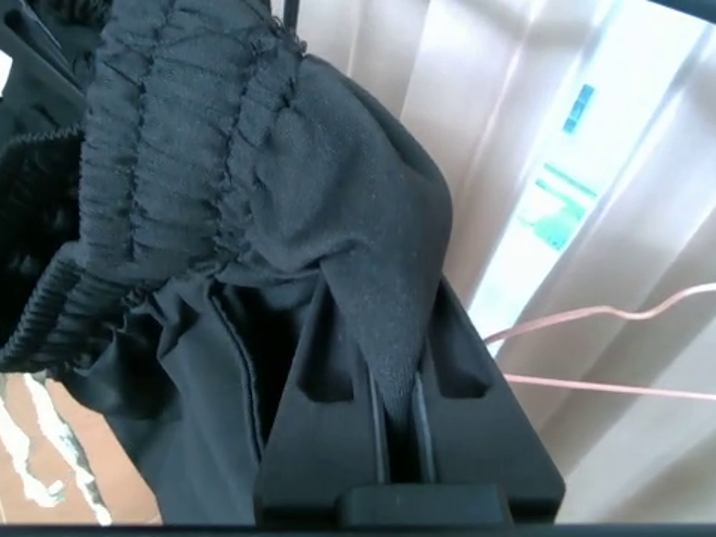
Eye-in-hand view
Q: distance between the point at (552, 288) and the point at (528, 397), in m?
About 0.235 meters.

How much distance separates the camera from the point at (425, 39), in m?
About 0.697 meters.

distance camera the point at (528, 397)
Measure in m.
About 0.803 meters.

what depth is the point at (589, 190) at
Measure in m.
About 0.589 meters.

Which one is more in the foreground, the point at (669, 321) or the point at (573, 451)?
The point at (669, 321).

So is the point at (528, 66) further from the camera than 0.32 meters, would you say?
Yes.

